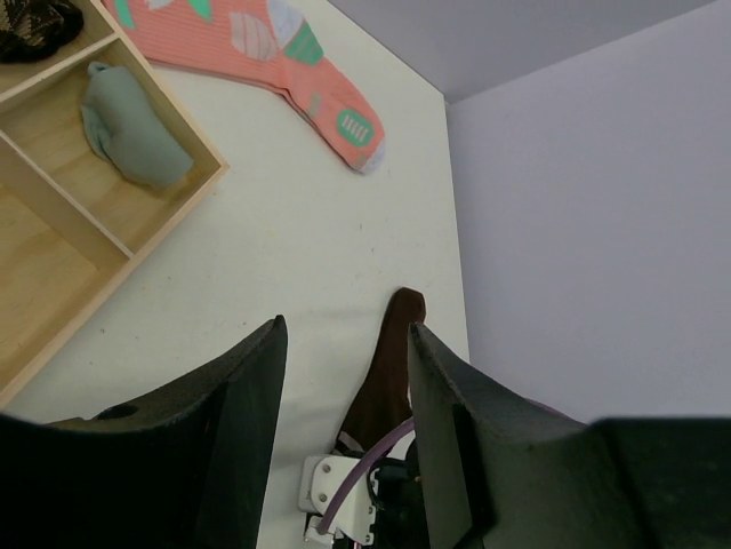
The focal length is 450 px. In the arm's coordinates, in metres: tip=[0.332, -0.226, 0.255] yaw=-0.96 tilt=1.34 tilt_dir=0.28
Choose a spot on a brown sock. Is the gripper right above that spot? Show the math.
Brown sock: pixel (379, 408)
Where the gripper would land: (55, 364)
Gap right in the image ≈ 0.345 m
Gap up in the image ≈ -0.024 m
Image right, in the arm's axes = (cos(yaw), sin(yaw)) = (cos(-0.96), sin(-0.96)) = (0.574, -0.819)
Image up, in the arm's axes = (-sin(yaw), cos(yaw)) = (0.819, 0.574)
Move = gap right · image right + gap up · image up = 0.345 · (0.574, -0.819) + (-0.024) · (0.819, 0.574) = (0.178, -0.296) m
Goal = tip + move = (0.332, -0.226) + (0.178, -0.296) = (0.510, -0.522) m
Distance to move = √(0.178² + (-0.296)²) = 0.345 m
Lined up (within 0.02 m)? 0.345 ≥ 0.02, so no
